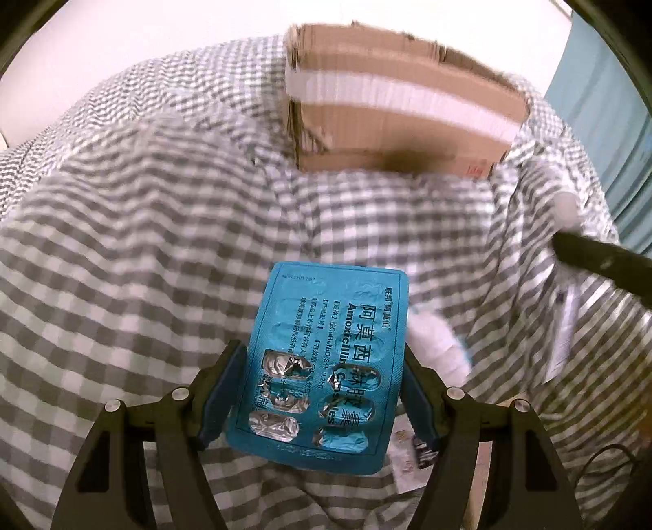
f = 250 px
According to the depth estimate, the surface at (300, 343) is 10.3cm from the camera.
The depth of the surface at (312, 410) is 8.8cm.
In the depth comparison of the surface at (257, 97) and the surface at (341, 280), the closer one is the surface at (341, 280).
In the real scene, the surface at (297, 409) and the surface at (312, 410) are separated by 0.6cm, point to point.
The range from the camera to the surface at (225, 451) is 9.9cm.
